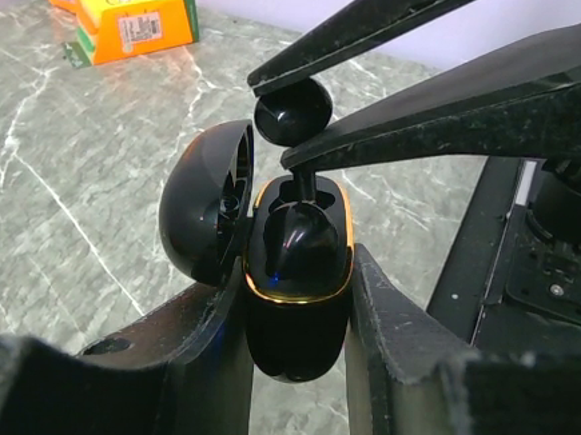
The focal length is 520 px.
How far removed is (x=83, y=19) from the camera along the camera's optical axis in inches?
25.50

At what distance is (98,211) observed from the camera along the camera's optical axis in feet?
1.525

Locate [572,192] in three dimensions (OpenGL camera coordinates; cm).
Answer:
(21.6, 1.9, -38.5)

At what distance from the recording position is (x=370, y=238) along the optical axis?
0.440 m

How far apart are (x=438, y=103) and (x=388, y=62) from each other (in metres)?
0.613

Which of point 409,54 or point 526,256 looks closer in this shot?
point 526,256

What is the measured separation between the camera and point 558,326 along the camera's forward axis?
37.3cm

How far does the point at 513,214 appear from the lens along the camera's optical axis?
1.521 feet

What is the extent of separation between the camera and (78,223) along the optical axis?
45.4 centimetres

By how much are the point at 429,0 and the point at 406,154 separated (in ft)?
0.091

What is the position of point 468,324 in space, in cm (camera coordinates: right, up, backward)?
(13.6, -8.2, -39.6)

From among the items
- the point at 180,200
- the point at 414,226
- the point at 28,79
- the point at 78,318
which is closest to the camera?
the point at 180,200

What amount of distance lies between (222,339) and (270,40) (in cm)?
66.7

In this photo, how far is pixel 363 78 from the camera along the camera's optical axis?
634 mm

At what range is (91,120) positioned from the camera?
1.840ft

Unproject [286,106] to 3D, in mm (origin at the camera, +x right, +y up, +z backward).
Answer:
(-1, 25, -115)

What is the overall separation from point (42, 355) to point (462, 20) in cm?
70.2

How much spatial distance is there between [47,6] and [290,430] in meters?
0.713

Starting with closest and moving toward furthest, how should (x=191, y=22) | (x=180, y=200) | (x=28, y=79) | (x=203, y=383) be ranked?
(x=203, y=383) → (x=180, y=200) → (x=28, y=79) → (x=191, y=22)

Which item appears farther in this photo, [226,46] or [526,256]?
[226,46]

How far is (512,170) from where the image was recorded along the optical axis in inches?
20.66

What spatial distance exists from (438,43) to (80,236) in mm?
508
